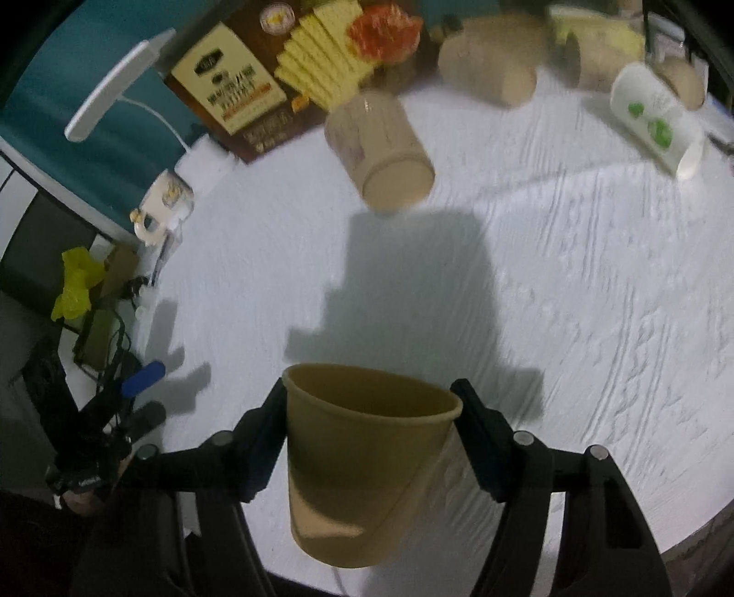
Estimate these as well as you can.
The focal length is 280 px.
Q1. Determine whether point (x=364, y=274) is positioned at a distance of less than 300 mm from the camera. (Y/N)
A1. Y

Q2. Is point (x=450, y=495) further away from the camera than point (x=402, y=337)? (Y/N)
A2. N

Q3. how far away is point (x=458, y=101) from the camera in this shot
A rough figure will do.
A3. ~233 mm

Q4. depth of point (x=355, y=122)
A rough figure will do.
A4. ~171 mm

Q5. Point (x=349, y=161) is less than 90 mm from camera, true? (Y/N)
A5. N

